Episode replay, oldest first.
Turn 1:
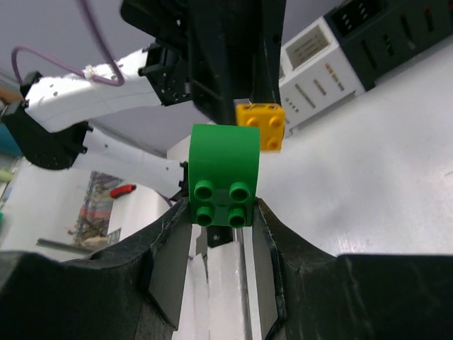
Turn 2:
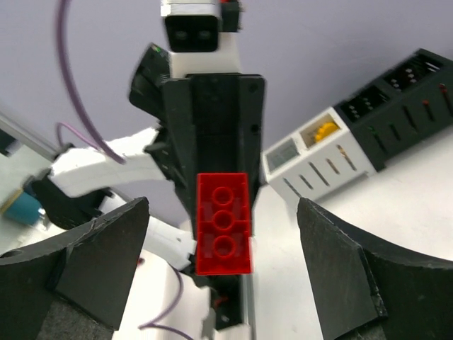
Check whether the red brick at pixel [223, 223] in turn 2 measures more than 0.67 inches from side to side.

Yes.

